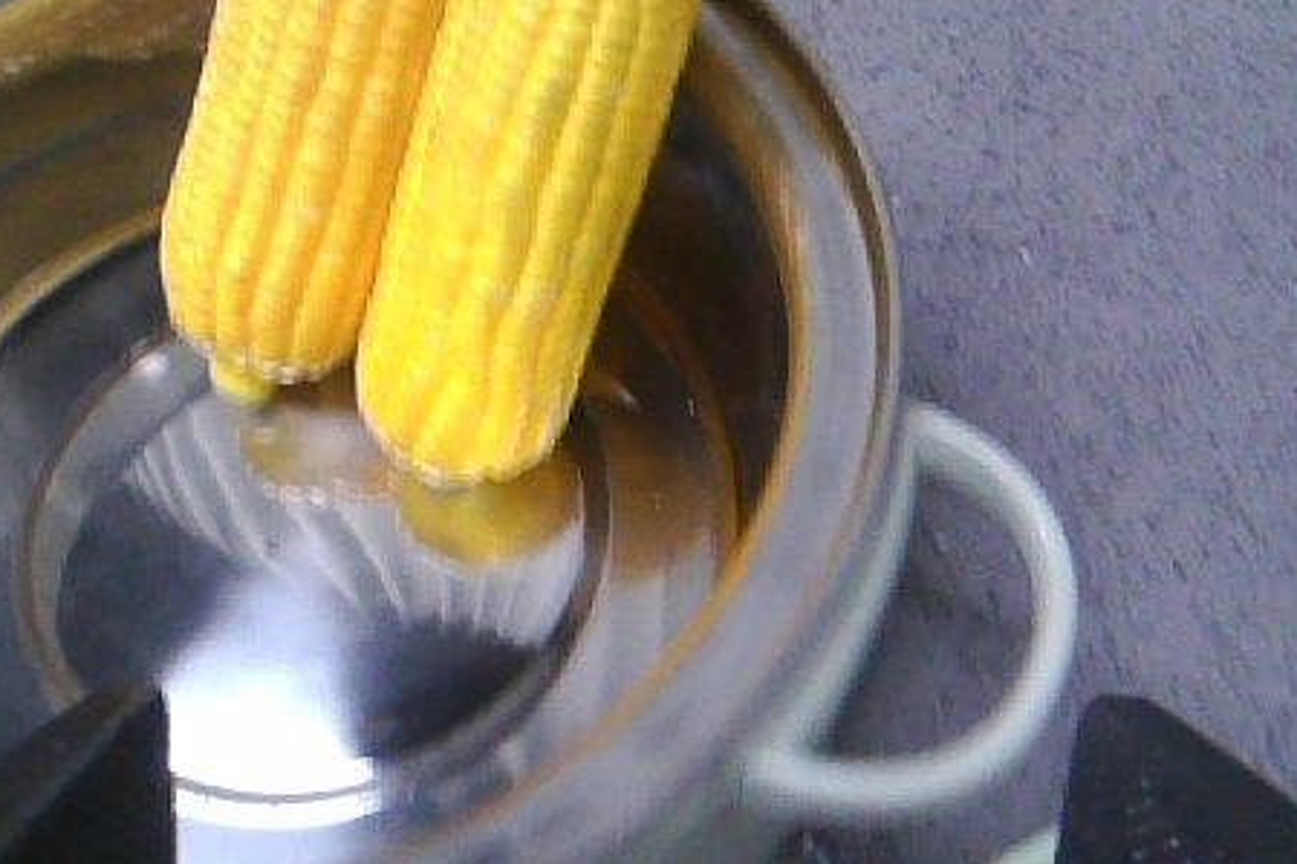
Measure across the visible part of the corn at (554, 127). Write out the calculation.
Actual size: about 4.5 cm
Opposite edges: (427, 90), (651, 156)
Apparent size = sqrt((651 - 427)^2 + (156 - 90)^2) = 234 px
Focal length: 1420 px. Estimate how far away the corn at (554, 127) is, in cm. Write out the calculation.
Depth = focal length * actual size / apparent size = 1420 * 4.5 / 234 = 27.3 cm
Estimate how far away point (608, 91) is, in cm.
26.2
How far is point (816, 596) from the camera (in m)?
0.224
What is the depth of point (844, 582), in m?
0.227
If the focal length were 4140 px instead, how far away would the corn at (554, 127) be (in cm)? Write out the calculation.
Depth = focal length * actual size / apparent size = 4140 * 4.5 / 234 = 79.6 cm
